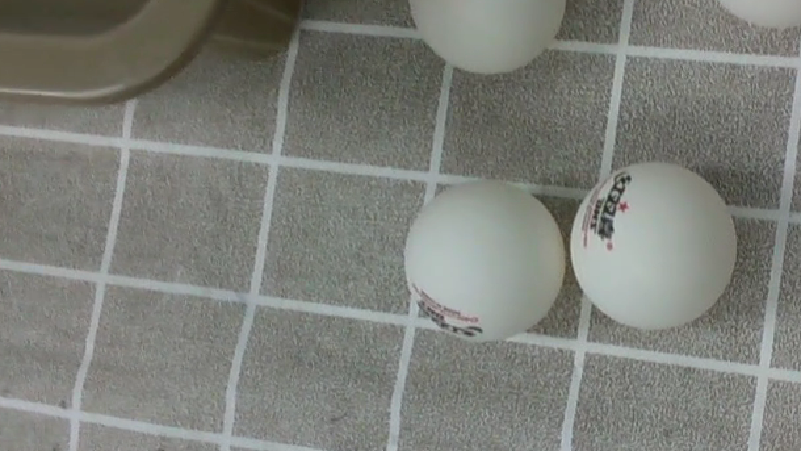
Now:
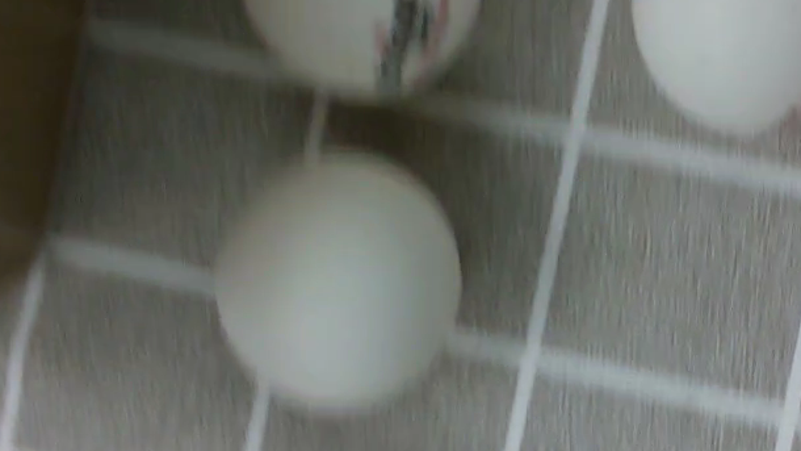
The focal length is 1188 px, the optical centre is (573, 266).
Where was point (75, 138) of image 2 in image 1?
out of view
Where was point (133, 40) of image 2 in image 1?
out of view
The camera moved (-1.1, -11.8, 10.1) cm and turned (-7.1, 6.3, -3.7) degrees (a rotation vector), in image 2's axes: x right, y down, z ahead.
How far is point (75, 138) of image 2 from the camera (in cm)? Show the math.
Match in image 1: out of view, so can't triangulate
Depth by eye ≈ 23.1 cm
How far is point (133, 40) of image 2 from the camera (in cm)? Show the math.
Match in image 1: out of view, so can't triangulate
Depth by eye ≈ 23.0 cm
